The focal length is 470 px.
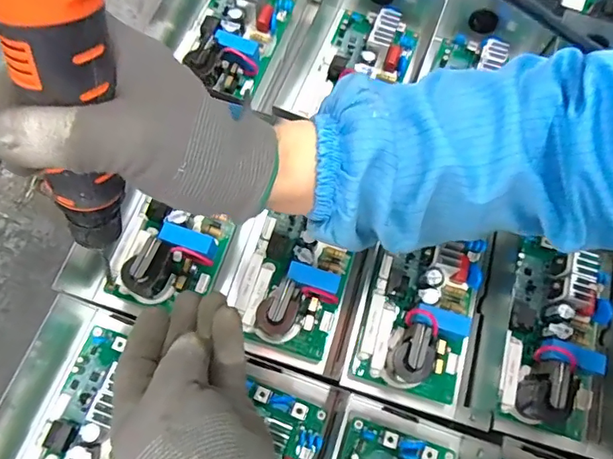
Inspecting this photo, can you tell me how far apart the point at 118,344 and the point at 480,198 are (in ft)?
0.94

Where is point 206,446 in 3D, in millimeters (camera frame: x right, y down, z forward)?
(-47, 102, 223)

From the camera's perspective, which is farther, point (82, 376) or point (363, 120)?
point (82, 376)

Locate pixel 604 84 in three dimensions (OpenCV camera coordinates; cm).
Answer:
(15.0, -7.3, 23.7)

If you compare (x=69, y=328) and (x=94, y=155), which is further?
(x=69, y=328)

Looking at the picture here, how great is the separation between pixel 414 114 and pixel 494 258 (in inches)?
7.99

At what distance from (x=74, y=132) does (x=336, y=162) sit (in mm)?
128

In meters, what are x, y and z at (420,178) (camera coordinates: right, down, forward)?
(0.064, -0.028, 0.264)

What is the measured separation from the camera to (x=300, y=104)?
452mm

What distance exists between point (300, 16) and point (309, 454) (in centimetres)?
45.4

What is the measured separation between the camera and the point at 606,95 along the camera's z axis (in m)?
0.24

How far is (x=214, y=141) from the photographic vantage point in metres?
0.23

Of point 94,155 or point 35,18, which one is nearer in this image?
point 35,18

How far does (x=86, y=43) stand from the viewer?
18.5cm

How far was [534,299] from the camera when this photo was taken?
1.312 feet

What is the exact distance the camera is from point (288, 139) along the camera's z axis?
0.837 ft

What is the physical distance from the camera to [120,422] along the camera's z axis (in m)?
0.26

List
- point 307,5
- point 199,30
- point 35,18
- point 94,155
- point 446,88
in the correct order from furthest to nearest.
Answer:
point 307,5
point 199,30
point 446,88
point 94,155
point 35,18

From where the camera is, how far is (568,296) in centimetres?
37.0

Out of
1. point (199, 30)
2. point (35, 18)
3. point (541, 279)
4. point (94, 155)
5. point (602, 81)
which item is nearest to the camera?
point (35, 18)

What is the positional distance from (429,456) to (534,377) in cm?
10.2

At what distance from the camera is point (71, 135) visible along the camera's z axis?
19.7 cm

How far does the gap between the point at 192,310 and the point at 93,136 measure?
0.15 m
